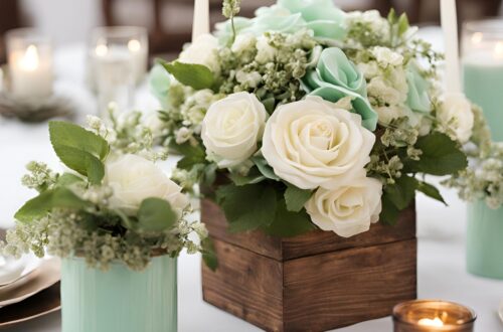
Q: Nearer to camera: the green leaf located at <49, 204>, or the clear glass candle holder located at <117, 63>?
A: green leaf
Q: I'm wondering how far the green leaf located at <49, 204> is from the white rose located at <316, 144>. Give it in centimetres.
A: 19.8
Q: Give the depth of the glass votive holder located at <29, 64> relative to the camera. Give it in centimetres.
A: 208.8
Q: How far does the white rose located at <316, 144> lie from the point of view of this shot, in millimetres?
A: 1129
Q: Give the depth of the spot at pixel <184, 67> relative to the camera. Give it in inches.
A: 48.9
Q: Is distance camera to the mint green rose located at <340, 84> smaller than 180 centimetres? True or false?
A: true
